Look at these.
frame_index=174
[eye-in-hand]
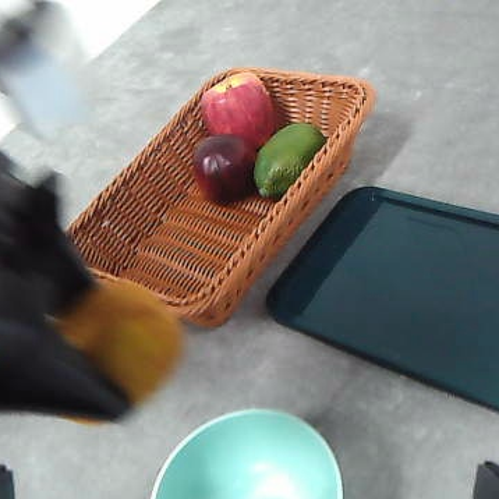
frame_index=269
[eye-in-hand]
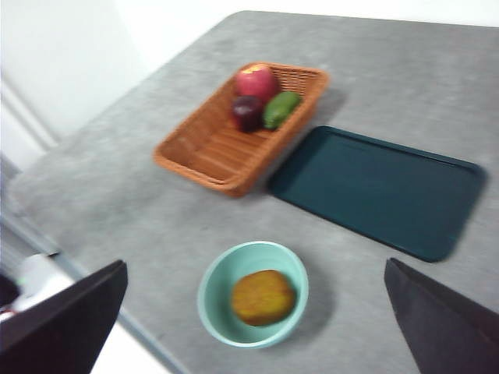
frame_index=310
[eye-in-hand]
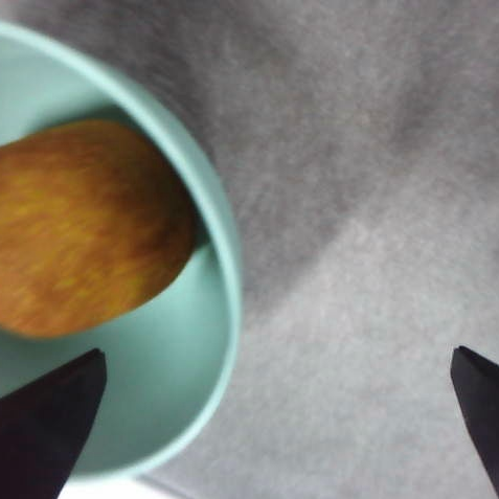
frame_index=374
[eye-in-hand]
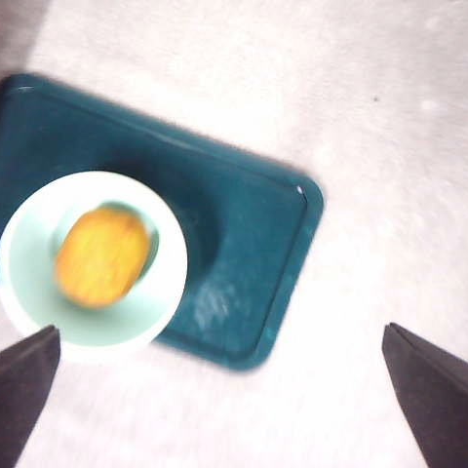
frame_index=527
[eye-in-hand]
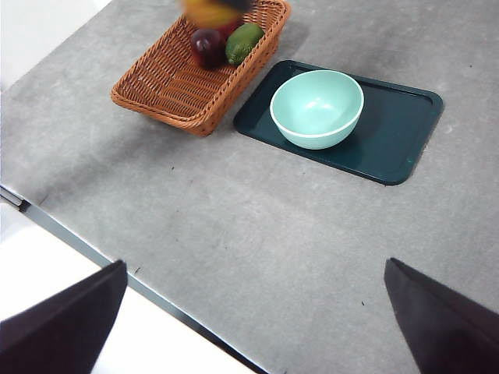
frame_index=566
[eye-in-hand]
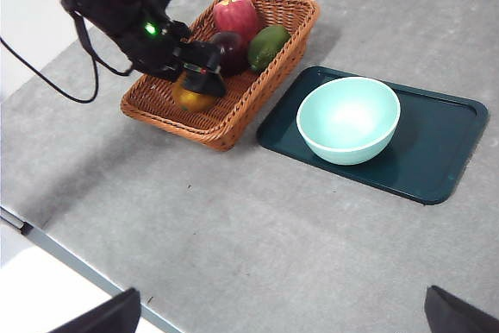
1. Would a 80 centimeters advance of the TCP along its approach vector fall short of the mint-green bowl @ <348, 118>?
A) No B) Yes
A
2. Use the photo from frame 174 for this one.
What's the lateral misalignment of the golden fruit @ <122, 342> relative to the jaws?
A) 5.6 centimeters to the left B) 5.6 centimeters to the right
A
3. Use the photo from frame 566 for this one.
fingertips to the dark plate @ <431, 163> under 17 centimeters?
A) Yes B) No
B
